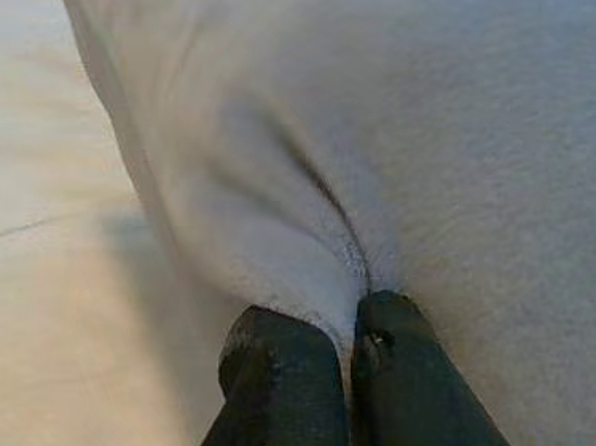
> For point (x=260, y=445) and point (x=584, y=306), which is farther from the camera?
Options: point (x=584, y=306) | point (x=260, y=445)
point (x=584, y=306)
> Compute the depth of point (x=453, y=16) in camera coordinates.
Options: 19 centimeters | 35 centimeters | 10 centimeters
10 centimeters
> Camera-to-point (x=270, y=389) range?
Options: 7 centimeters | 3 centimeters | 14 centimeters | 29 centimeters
7 centimeters
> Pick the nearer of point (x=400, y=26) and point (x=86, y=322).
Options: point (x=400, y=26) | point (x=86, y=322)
point (x=400, y=26)
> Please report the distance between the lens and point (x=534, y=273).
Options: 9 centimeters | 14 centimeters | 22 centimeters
9 centimeters
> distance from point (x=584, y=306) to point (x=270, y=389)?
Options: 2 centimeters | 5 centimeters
5 centimeters
